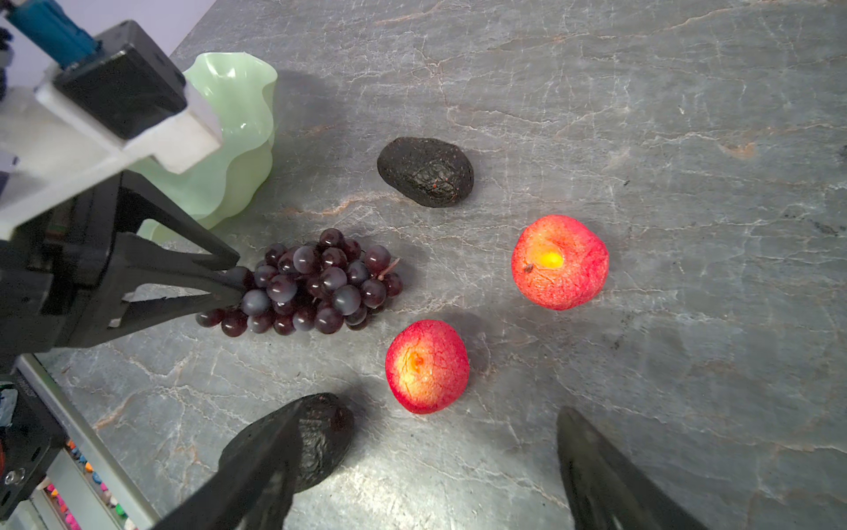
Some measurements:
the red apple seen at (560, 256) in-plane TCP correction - Right 3.1 inches, up 0.4 inches
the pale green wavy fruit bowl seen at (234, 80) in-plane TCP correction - Left 8.6 inches, up 4.0 inches
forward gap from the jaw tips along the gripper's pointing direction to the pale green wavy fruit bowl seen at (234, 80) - 13.0 inches
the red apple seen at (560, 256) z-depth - 6.8 inches
